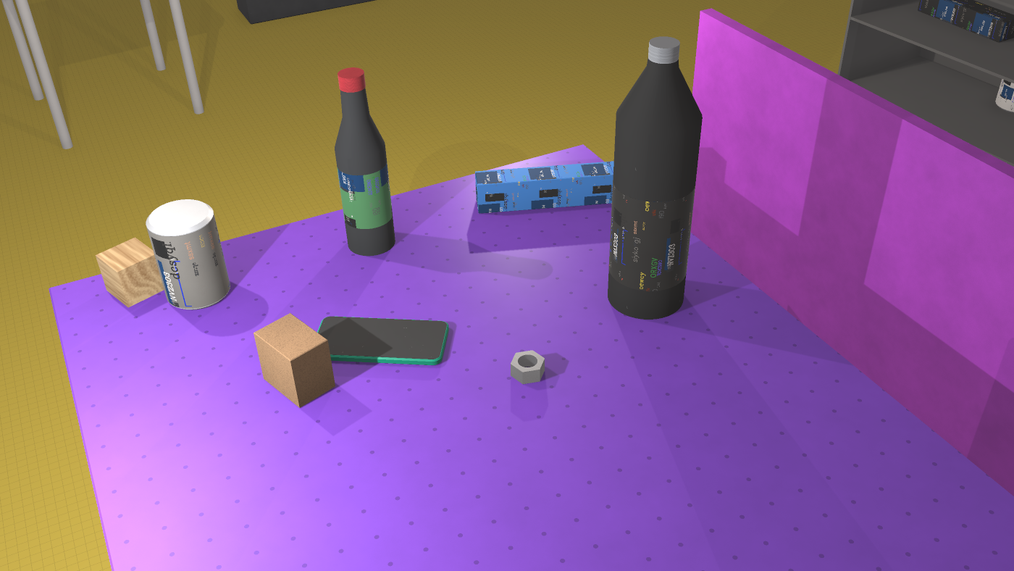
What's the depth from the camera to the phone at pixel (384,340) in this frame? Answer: The camera is separated from the phone at pixel (384,340) by 108.8 cm.
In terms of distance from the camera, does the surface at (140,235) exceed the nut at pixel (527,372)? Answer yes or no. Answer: Yes
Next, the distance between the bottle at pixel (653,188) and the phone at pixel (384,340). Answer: The estimated distance from the phone at pixel (384,340) to the bottle at pixel (653,188) is 33.4 cm.
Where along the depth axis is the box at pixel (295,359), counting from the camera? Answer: The distance from the camera to the box at pixel (295,359) is 98.1 cm.
